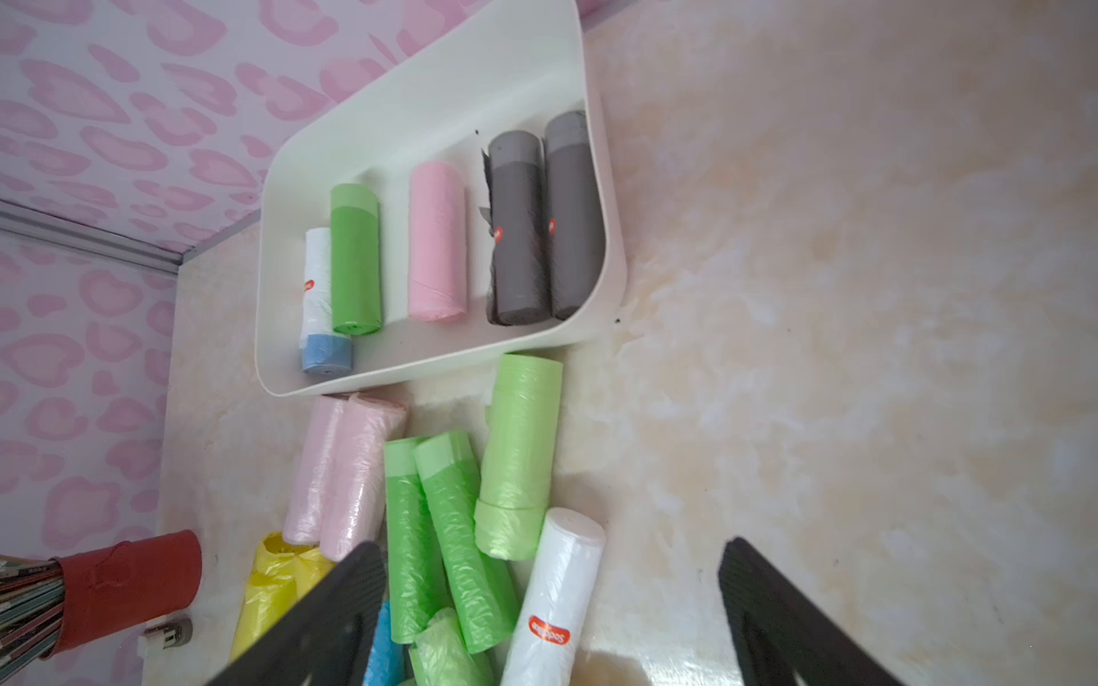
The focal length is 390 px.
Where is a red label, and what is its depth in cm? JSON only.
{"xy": [543, 630], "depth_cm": 25.2}
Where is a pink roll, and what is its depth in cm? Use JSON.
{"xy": [436, 215], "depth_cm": 33.6}
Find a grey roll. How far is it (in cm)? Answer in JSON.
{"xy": [577, 234], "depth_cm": 27.5}
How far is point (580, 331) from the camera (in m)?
0.267
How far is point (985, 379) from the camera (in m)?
0.209
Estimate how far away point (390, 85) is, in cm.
36.0
